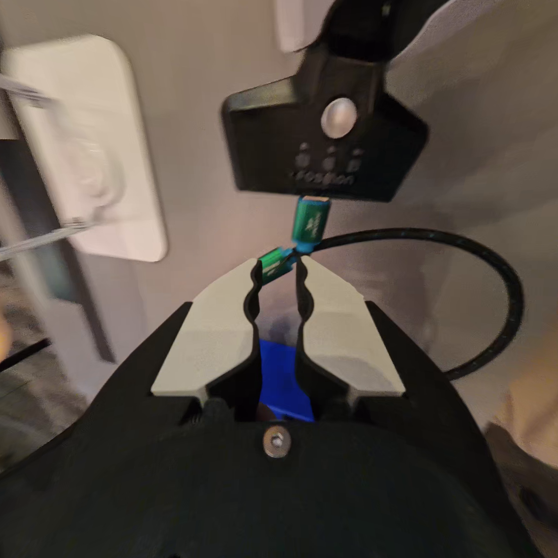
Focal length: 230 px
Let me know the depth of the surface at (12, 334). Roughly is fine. 84 inches.
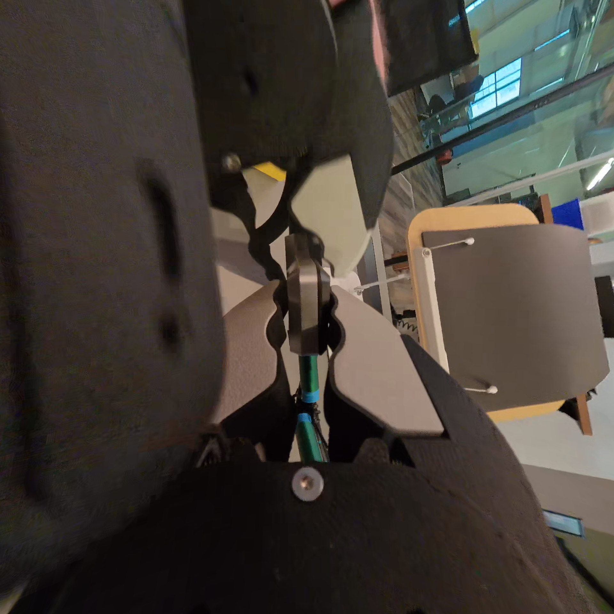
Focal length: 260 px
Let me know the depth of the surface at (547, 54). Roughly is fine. 161 inches.
